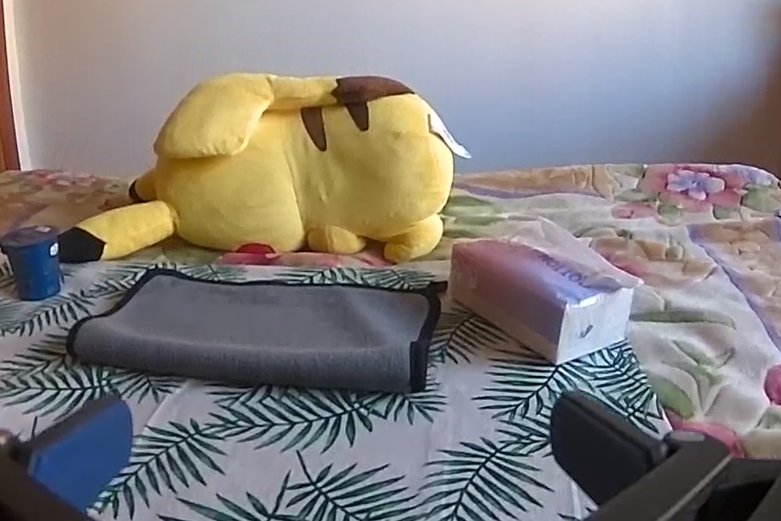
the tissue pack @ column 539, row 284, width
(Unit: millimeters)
The tissue pack @ column 539, row 284: about 98 millimeters.
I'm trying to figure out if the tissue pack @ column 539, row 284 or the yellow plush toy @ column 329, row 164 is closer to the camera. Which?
The closer one is the tissue pack.
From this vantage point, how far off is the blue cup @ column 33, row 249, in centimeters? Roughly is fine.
58 centimeters from the camera.
